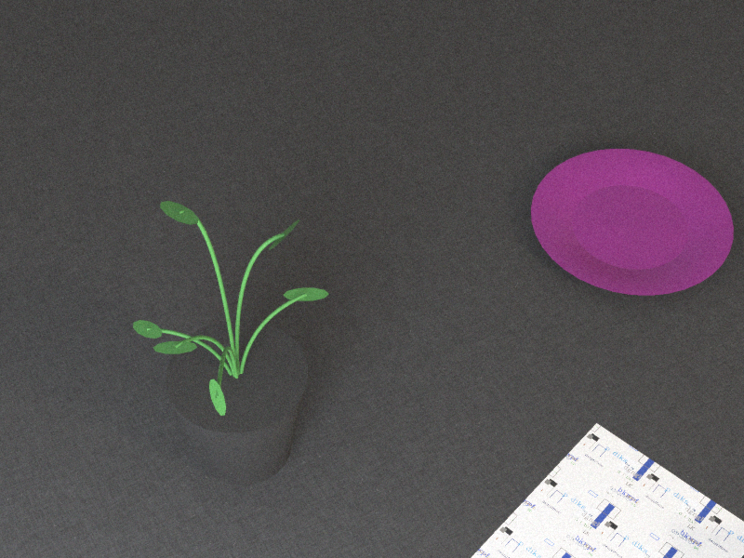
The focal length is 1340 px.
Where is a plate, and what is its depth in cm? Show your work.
Pixel: (631, 221)
Edge pixels: (532, 205), (732, 238)
Apparent size = √((732 - 532)² + (238 - 205)²) = 203 px
Physical size ≈ 25.0 cm
Depth = focal length · physical size / apparent size = 1340 · 25.0 / 203 = 165.0 cm
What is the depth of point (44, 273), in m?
1.643
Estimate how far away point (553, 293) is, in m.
1.630
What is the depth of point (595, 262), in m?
1.654
